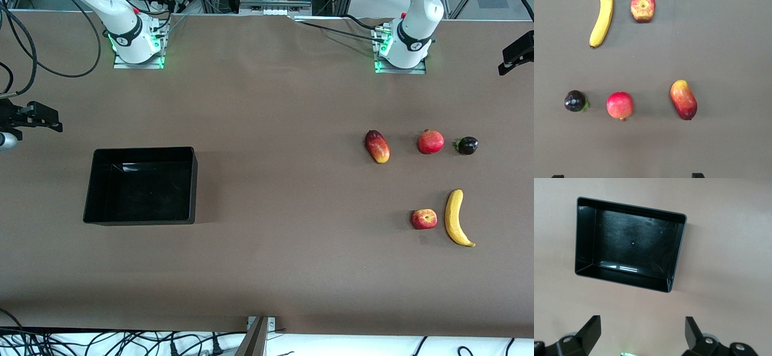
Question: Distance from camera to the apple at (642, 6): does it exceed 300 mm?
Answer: Yep.

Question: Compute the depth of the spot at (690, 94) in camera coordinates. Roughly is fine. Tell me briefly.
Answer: About 614 mm from the camera.

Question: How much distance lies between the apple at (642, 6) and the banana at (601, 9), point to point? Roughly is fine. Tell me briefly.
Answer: Estimated: 109 mm.

